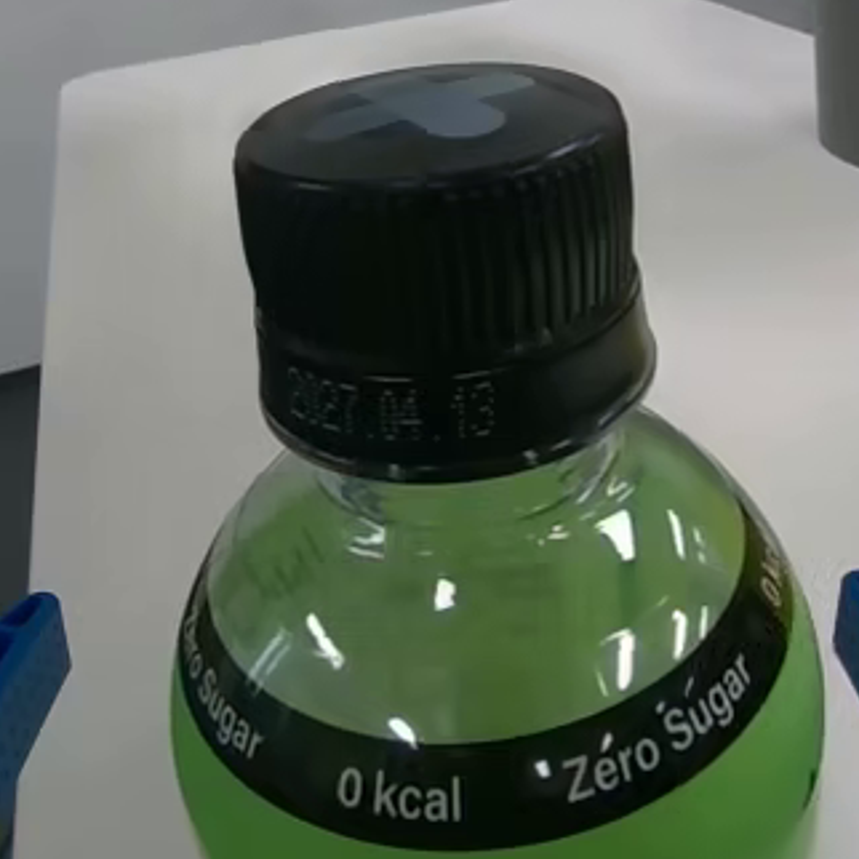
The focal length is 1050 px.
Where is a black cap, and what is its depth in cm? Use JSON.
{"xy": [433, 268], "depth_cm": 6.9}
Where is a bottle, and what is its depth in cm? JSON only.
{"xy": [494, 742], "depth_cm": 7.6}
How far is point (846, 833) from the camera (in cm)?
24.1
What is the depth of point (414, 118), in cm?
7.6
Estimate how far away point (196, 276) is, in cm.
55.3
